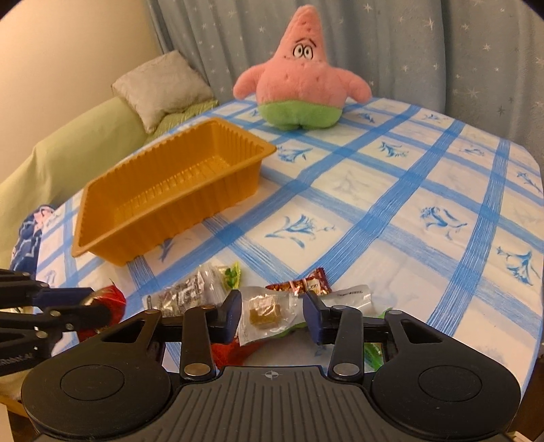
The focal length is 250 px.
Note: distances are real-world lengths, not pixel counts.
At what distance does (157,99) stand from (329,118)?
40.20 inches

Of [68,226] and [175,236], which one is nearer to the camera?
[175,236]

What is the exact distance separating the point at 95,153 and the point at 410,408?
4.778 feet

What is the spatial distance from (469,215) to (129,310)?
39.9 centimetres

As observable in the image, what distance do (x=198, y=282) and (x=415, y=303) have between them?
188 mm

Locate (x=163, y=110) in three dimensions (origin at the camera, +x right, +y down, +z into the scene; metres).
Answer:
(-0.524, -0.606, 1.051)

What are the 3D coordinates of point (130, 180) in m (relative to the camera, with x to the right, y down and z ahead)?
(-0.242, -0.094, 0.381)

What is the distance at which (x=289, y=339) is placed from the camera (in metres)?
0.189

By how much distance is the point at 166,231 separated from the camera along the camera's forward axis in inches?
11.37

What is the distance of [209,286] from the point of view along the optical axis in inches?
8.17

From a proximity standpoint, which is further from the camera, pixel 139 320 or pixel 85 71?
pixel 85 71

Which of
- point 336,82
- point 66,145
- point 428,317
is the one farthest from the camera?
point 66,145

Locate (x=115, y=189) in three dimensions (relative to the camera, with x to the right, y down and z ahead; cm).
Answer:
(-26.9, -7.8, 37.4)

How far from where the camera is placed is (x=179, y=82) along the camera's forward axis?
3.559 ft

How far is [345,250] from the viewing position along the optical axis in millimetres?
241

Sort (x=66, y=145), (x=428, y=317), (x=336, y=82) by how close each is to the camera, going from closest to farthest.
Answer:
(x=428, y=317), (x=336, y=82), (x=66, y=145)

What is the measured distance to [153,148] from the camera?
38.3cm

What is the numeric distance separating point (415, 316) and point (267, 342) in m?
0.124

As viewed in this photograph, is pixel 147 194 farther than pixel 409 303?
Yes

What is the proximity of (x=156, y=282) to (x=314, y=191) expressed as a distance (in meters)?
0.218

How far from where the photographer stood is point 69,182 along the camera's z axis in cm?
99.4

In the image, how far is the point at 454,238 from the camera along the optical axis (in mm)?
217

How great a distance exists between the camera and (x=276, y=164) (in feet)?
1.228
